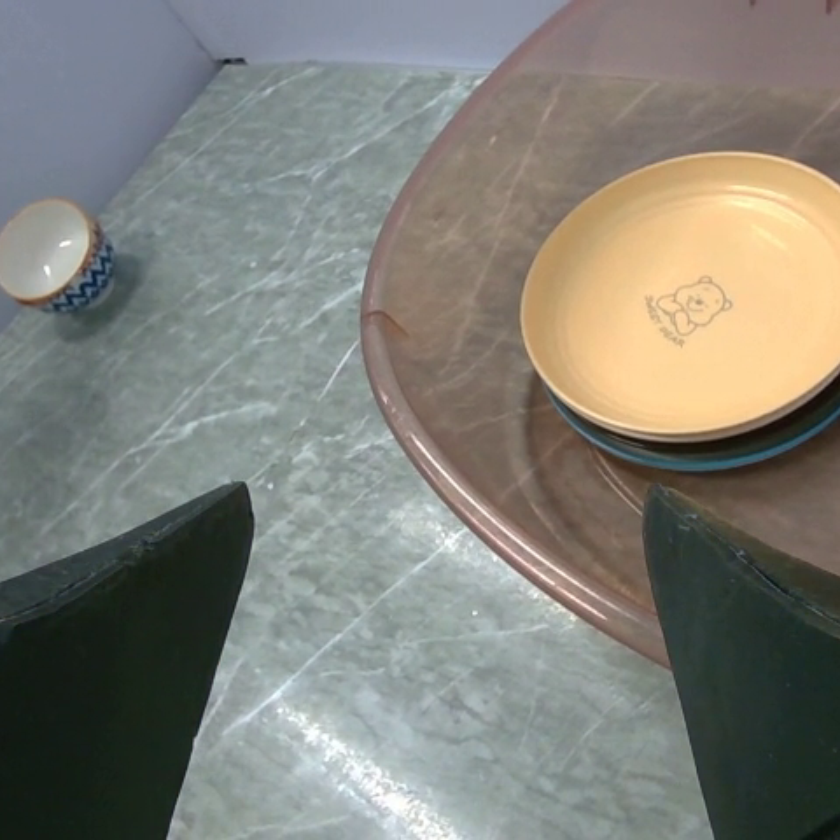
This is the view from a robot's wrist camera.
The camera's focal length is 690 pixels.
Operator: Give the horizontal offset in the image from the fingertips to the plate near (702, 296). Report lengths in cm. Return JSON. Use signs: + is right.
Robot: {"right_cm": 14.4}
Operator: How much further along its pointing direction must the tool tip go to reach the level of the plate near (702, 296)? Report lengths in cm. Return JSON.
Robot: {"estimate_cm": 23.9}
